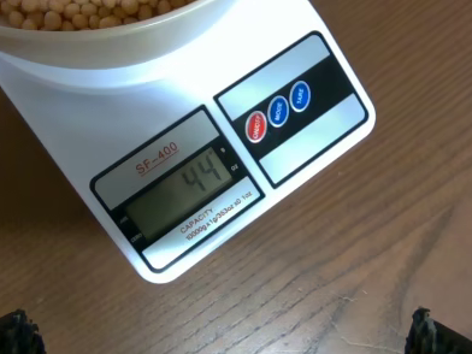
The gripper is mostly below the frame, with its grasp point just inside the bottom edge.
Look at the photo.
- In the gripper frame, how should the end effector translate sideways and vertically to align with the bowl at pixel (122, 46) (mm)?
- It's 31mm to the left and 63mm up.
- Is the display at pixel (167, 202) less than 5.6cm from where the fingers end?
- no
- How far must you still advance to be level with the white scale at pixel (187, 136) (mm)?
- Roughly 116mm.
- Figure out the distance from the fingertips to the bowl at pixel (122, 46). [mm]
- My estimate: 90mm.
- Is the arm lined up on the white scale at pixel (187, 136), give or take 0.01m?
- no
